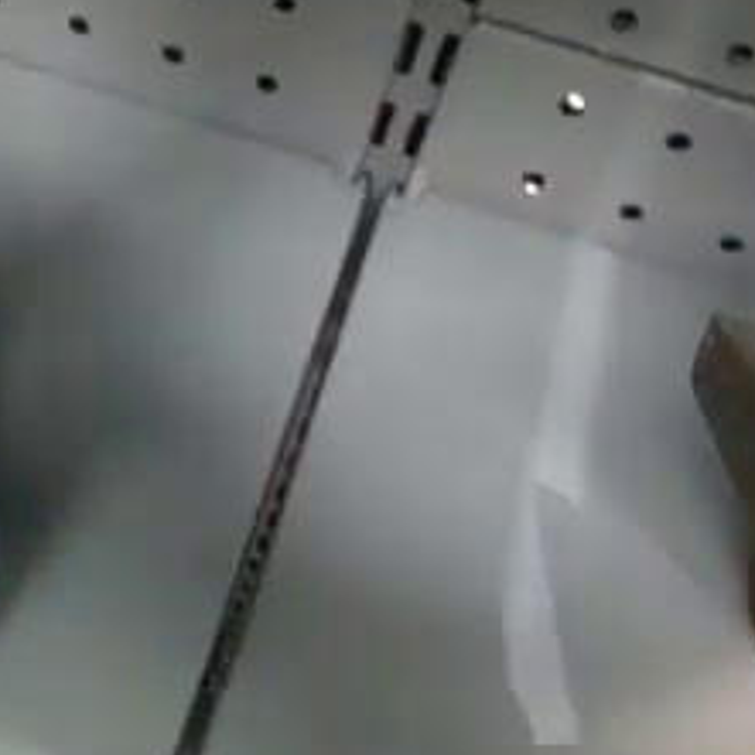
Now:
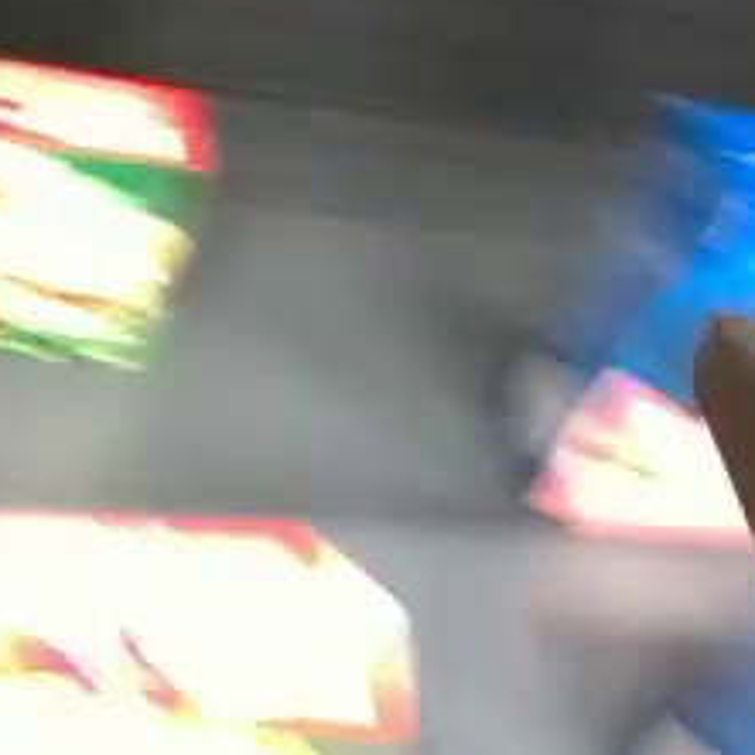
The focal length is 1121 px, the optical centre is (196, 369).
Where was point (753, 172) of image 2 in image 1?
out of view
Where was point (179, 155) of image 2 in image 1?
out of view
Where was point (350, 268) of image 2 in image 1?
out of view
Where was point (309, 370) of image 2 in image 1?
out of view
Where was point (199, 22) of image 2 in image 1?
out of view
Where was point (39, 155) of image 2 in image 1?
out of view
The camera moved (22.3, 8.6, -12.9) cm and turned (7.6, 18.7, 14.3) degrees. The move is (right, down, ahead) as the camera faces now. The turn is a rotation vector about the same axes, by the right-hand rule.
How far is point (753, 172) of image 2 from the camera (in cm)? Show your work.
Same point in image 1: out of view, so can't triangulate
Estimated depth: about 34.8 cm
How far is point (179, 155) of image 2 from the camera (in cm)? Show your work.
Same point in image 1: out of view, so can't triangulate
Estimated depth: about 33.8 cm
